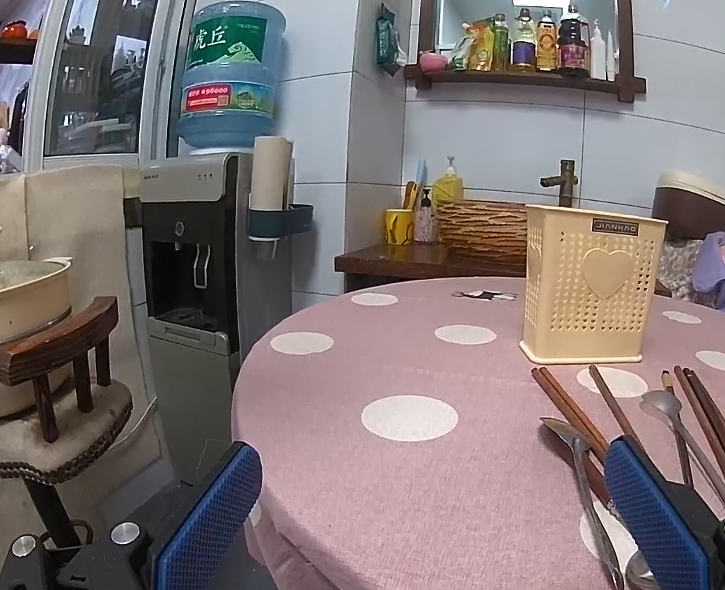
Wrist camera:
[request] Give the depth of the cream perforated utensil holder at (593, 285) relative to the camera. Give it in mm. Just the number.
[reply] 366
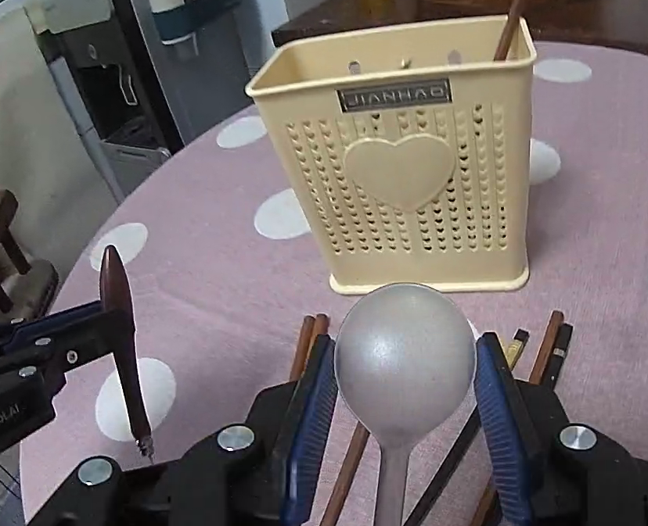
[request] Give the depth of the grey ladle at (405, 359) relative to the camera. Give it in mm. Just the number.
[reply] 115
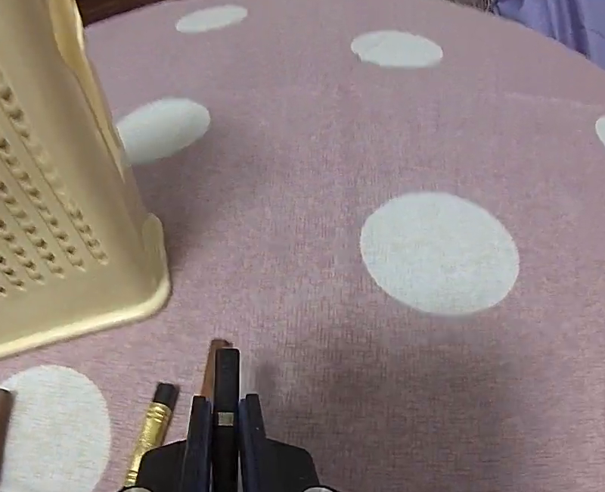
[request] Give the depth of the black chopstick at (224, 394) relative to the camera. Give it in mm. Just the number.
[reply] 115
